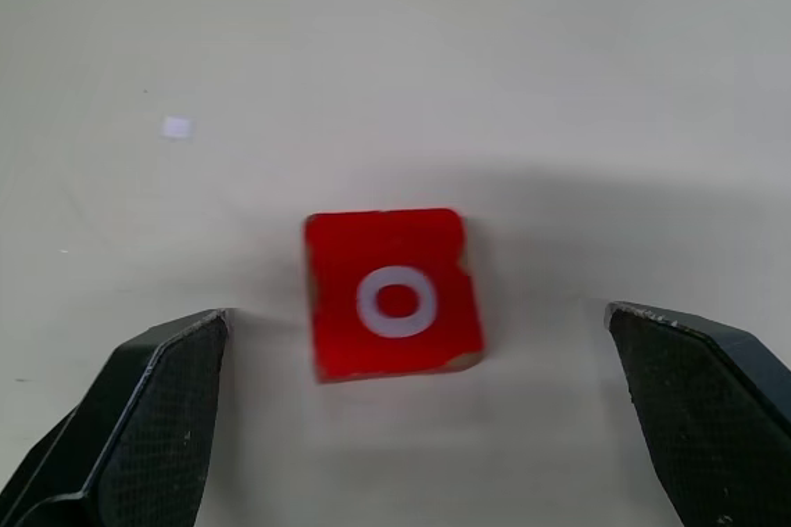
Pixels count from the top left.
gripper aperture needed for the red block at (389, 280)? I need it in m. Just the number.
0.030

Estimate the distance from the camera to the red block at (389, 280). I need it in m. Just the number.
0.100

